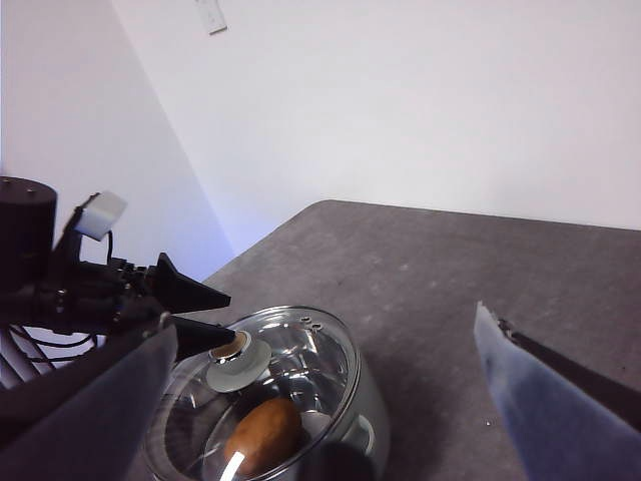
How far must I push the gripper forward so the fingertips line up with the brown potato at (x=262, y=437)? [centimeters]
24.1 centimeters
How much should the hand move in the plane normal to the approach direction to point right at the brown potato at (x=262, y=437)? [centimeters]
6.6 centimeters left and 28.3 centimeters down
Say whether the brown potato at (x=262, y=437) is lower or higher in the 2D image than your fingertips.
lower
